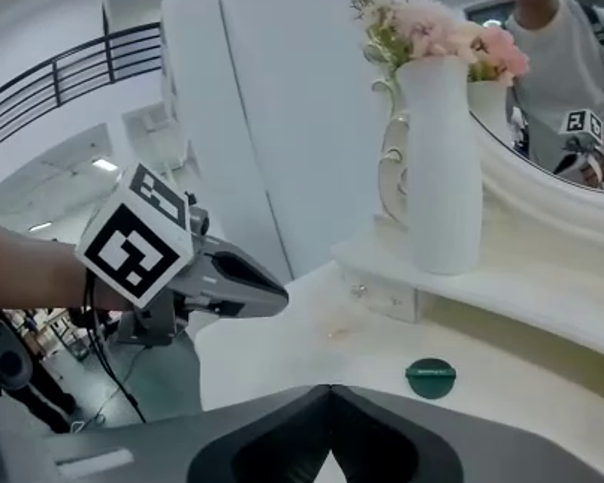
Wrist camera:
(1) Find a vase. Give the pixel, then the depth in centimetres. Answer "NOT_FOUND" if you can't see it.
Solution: (440,168), 22 centimetres
